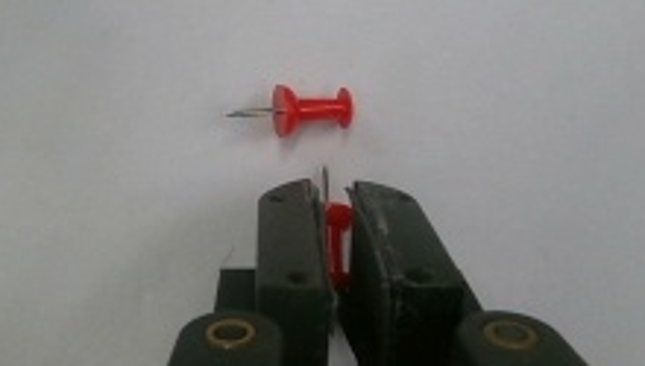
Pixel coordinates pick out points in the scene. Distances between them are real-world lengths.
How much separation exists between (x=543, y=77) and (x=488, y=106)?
0.01m

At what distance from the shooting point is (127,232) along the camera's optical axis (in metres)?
0.10

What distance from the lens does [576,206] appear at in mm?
122

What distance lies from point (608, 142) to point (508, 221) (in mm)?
26

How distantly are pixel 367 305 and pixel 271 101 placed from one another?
0.05m

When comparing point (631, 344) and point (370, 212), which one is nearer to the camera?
point (370, 212)

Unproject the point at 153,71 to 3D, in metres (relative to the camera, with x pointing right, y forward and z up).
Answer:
(-0.030, 0.112, 0.020)

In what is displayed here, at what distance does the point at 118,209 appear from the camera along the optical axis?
0.10 metres

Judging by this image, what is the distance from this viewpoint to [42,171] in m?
0.10

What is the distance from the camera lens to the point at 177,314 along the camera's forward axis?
103 mm

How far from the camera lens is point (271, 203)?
3.94 inches

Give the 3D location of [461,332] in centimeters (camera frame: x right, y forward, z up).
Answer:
(1.5, 7.2, -1.7)

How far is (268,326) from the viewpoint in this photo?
0.07m

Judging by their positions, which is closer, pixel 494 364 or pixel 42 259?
pixel 494 364

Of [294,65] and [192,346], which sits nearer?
[192,346]

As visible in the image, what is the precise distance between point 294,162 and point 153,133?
0.03 m

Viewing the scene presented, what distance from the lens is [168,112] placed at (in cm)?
11.1
